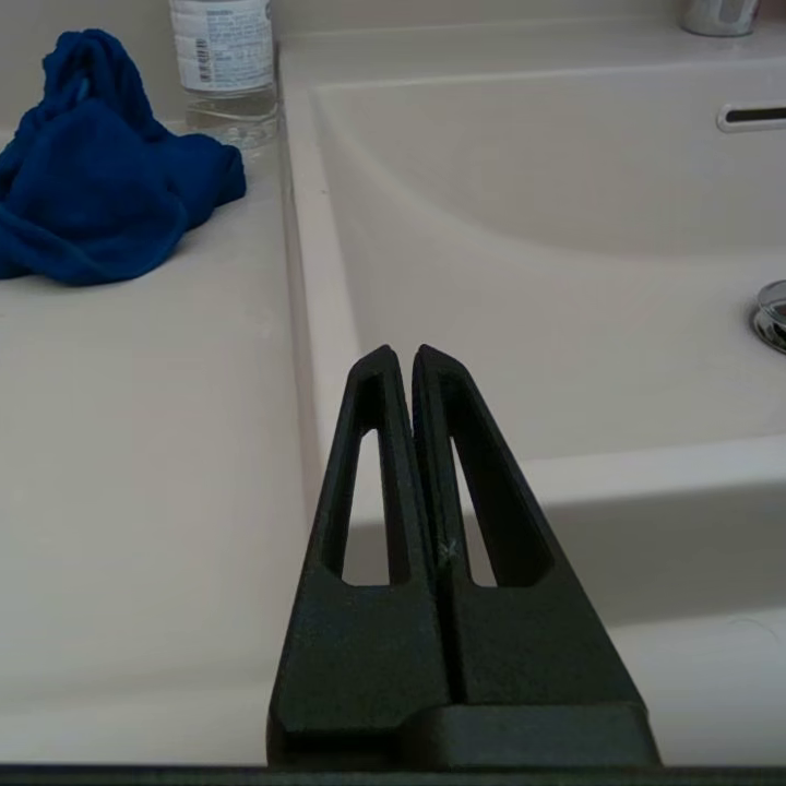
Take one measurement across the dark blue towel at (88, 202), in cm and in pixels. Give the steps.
Physical size ≈ 9.1 cm
Opposite edges: (15, 136), (157, 265)
Size in the image = √((157 − 15)² + (265 − 136)²) = 192 px
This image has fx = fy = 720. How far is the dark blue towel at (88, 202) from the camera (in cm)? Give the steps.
Distance from the camera = focal length × physical size ÷ size in the image = 720 × 9.1 ÷ 192 = 34.1 cm
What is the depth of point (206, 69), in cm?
46.0
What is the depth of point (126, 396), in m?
0.285
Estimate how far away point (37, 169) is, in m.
0.339
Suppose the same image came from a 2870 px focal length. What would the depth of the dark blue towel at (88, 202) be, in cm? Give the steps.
Distance from the camera = focal length × physical size ÷ size in the image = 2870 × 9.1 ÷ 192 = 136.0 cm
